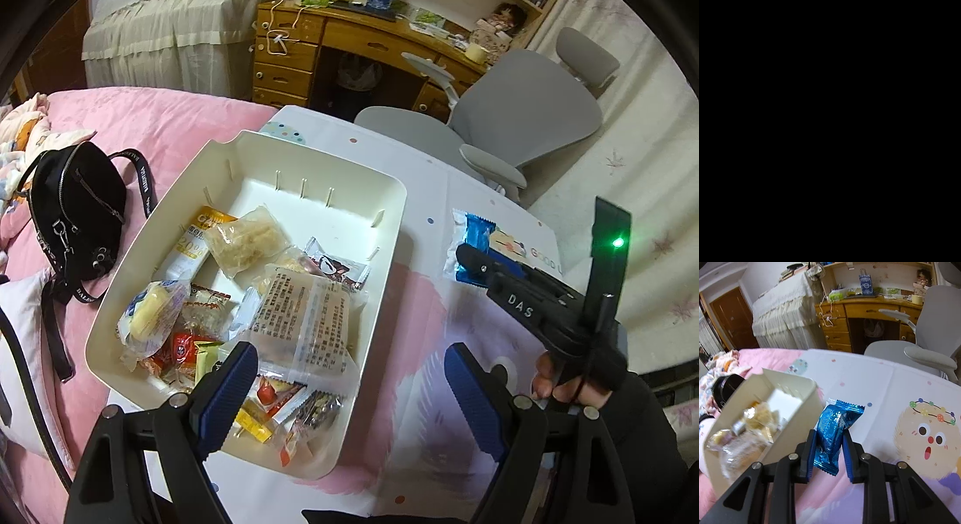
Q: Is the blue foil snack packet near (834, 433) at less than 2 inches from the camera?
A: No.
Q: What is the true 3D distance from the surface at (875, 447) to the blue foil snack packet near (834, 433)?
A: 5.1 inches.
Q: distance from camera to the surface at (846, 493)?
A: 5.9 inches.
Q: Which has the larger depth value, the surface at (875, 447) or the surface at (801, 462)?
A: The surface at (875, 447).
